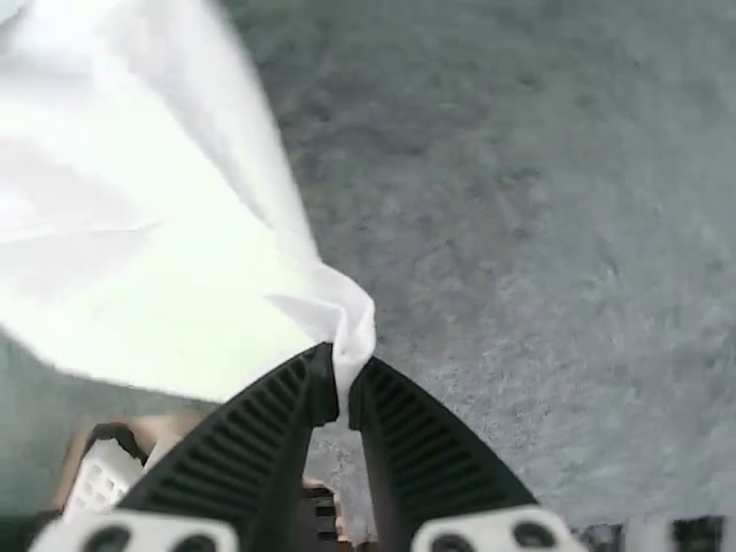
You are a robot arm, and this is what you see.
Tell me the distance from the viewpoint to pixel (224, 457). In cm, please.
9.2 centimetres
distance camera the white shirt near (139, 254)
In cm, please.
20.1 centimetres
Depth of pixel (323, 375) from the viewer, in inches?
4.8 inches
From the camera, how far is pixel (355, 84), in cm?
20.5 centimetres
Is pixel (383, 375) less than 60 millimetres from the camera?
no
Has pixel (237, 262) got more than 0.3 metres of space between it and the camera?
no
